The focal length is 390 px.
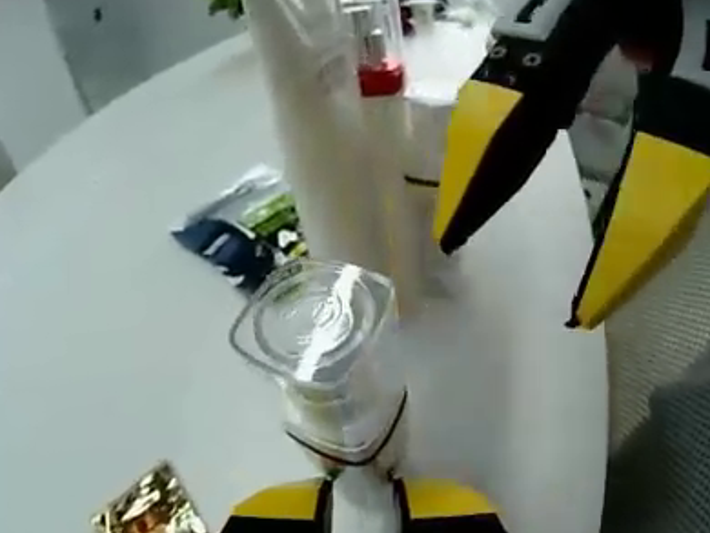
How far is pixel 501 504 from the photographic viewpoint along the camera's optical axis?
0.136 m

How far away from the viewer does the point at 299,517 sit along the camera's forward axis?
7.8 centimetres

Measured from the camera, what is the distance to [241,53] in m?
0.963

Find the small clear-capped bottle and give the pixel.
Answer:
(326,353)

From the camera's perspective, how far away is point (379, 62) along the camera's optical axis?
0.154 metres

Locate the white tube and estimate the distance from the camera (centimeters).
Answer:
[323, 95], 11.5 centimeters

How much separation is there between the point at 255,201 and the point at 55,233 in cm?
29.6

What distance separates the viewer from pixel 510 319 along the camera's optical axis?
0.206 metres

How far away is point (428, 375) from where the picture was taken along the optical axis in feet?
0.620

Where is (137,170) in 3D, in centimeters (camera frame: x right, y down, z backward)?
(-28.8, -13.8, -44.8)

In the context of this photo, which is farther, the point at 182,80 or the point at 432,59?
the point at 182,80

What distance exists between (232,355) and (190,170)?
0.279m

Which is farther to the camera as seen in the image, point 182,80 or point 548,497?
point 182,80

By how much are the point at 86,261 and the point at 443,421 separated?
0.350 metres

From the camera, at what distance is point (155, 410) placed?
191mm

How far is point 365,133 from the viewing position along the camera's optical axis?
146mm

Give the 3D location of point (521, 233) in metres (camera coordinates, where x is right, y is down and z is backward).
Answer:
(0.118, -0.026, -0.257)

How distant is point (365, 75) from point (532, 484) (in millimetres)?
194

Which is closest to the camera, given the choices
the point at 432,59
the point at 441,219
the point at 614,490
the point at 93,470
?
the point at 441,219
